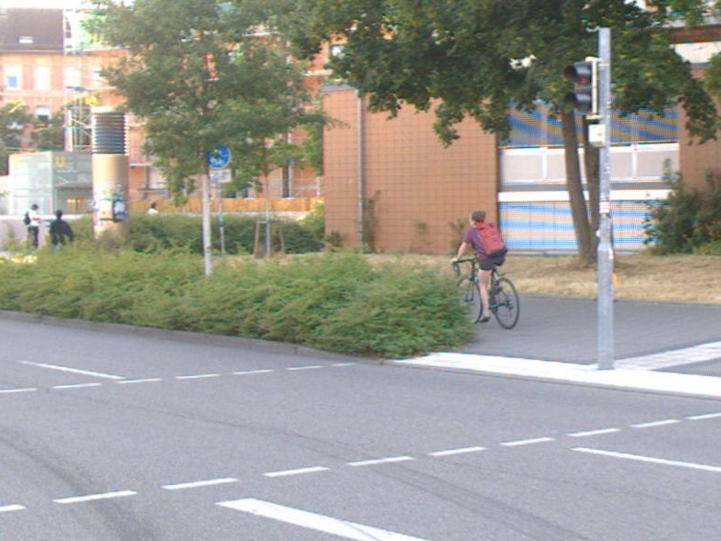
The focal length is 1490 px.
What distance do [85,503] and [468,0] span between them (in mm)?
13905

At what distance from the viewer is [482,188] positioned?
140ft

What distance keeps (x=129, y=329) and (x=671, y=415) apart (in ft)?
41.4

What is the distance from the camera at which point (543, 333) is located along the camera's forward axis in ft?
63.9

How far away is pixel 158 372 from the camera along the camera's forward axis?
16890mm

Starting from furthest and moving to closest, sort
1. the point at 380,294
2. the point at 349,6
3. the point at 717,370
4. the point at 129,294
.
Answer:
1. the point at 349,6
2. the point at 129,294
3. the point at 380,294
4. the point at 717,370

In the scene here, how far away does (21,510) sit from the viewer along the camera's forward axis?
8.61 metres

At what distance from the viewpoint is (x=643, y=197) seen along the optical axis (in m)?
39.7

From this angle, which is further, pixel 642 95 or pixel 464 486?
pixel 642 95

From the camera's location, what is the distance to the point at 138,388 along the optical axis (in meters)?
15.3

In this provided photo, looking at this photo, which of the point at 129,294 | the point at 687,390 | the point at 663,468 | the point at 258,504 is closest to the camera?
the point at 258,504

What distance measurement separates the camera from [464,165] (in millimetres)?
43117

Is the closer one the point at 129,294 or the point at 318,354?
the point at 318,354

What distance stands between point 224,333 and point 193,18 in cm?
454

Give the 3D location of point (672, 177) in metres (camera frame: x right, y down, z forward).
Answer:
(8.01, -2.26, 37.77)

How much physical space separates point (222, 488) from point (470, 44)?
17.6 m

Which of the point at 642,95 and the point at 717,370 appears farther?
the point at 642,95

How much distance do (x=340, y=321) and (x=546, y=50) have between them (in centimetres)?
703

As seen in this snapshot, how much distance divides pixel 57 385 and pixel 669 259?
57.2 ft

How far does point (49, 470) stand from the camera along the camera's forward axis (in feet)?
33.4

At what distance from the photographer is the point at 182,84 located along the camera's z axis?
2196cm

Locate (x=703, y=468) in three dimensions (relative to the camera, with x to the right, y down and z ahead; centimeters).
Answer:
(224, 124, 961)

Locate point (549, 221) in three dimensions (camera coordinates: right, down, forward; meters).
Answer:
(5.29, -1.32, 41.55)
